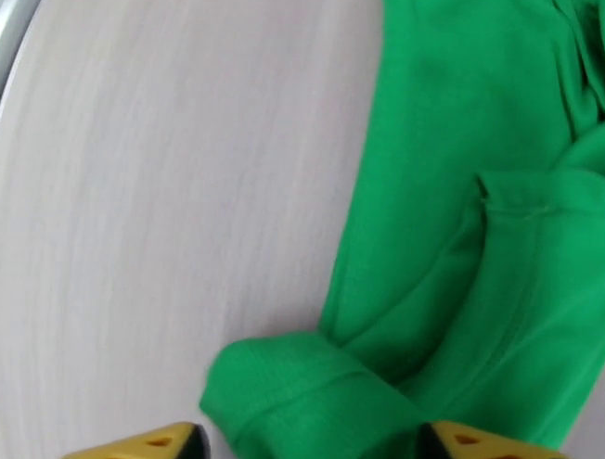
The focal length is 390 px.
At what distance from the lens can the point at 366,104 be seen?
0.132 meters

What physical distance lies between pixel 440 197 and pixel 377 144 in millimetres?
28

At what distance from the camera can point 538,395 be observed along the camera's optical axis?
4.52 inches

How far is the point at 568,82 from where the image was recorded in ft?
0.420

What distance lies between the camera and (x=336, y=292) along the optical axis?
13.0 centimetres

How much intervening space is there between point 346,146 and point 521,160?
66mm

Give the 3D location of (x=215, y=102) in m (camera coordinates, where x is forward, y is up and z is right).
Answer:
(0.127, 0.044, -0.030)

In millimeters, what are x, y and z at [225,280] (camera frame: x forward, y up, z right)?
(128, -17, -26)

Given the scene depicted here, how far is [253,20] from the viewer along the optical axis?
127 mm

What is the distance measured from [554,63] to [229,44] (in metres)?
0.134

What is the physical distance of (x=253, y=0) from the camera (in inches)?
5.00

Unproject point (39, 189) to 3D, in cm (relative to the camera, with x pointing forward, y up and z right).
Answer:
(12.0, 1.6, -9.9)

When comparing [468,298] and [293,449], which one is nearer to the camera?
[293,449]

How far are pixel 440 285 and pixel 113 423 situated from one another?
0.434 ft

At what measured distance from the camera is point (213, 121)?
0.415 ft

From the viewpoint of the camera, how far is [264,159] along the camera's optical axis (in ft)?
0.422

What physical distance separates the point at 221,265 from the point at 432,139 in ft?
0.276

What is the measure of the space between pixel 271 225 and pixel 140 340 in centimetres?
6.2

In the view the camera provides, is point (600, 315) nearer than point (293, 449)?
No

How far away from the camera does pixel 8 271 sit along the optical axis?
0.389 feet
